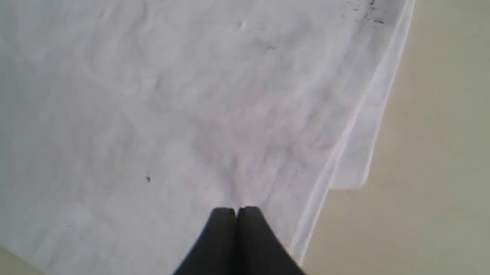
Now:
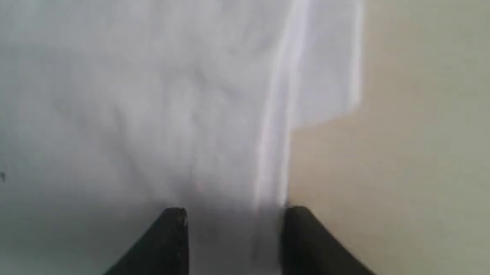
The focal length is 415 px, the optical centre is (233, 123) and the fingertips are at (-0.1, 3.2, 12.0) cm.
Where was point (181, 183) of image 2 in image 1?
[260, 203]
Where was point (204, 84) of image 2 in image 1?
[290, 156]
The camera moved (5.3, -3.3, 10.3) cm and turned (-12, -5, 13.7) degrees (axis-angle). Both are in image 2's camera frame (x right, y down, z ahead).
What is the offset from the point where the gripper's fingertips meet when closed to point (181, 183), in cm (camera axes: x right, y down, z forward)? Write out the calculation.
Match in image 1: (260, 203)
Lens distortion: small
Without the rotation = (260, 203) rotated by (12, 5, -13.7) degrees = (304, 103)
Shift in x = 304 − 181 = 123 px
Pixels from centre = 304 − 233 = 71 px
Depth = (focal length × move right − pixels from centre × move ahead) / shift = (415 × 5.3 − 71 × 10.3) / 123 = (2199.5 − 731.3) / 123 = 1468.2 / 123 = 11.9 cm
Right of the camera = (x − centre x) × depth / focal length = (181 − 233) × 11.9 / 415 = -1.5 cm
Down from the camera = (y − centre y) × depth / focal length = (183 − 123) × 11.9 / 415 = 1.7 cm
Offset = (right, down, depth) − fingertips = (-1.5, 1.7, 11.9) − (-0.1, 3.2, 12.0) = (-1.4, -1.5, -0.1) cm
Is that point where the fingertips would close? maybe
